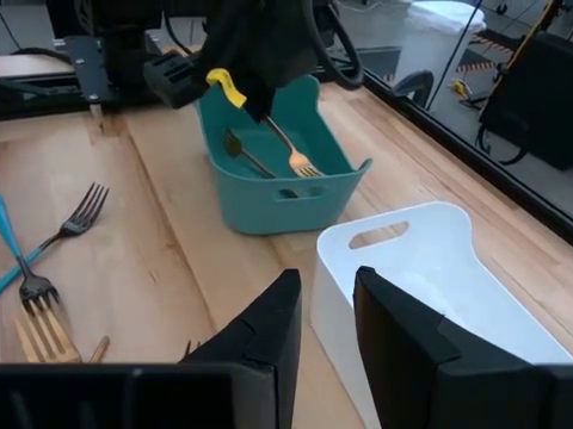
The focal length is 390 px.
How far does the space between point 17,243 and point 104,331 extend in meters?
0.122

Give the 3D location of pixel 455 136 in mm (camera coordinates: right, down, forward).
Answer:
(235, -109, 534)

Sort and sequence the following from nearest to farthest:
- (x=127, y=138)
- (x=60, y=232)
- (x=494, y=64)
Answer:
(x=60, y=232)
(x=127, y=138)
(x=494, y=64)

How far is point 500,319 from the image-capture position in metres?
0.294

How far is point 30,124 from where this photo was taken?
454mm

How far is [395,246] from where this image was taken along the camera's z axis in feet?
1.059

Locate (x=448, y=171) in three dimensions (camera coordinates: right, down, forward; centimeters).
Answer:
(21.0, -5.7, 50.0)

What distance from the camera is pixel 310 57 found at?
0.287 meters

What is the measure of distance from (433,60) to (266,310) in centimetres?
236.8

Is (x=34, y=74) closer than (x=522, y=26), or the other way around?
(x=34, y=74)

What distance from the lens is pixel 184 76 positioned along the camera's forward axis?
309 millimetres

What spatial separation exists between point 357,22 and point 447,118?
157.2cm

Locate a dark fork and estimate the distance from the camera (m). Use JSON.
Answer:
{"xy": [234, 145], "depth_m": 0.455}

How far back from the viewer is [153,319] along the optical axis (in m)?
0.295

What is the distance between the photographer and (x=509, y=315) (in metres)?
0.286

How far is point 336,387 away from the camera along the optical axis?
275 mm

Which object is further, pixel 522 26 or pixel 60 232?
pixel 522 26

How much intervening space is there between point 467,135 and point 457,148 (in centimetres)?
200.9
